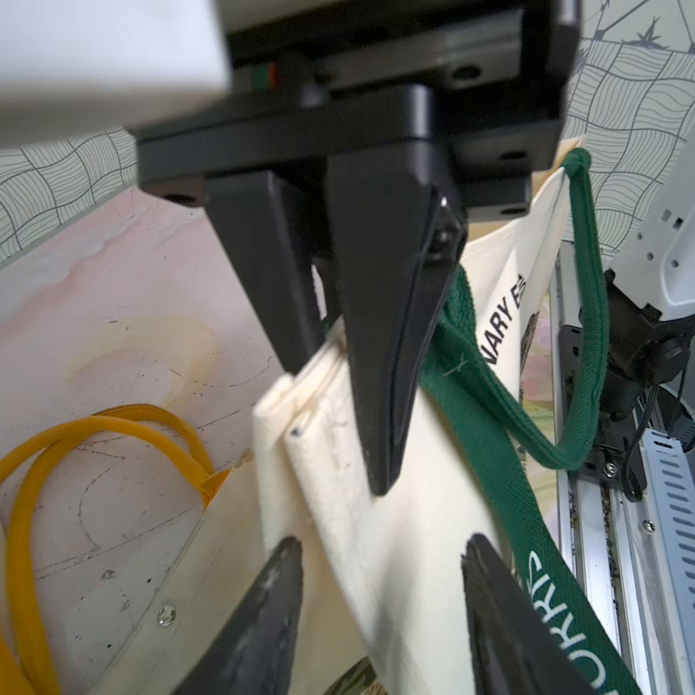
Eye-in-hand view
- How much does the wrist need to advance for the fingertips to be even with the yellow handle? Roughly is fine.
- approximately 8 in
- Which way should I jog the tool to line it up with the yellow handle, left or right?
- left
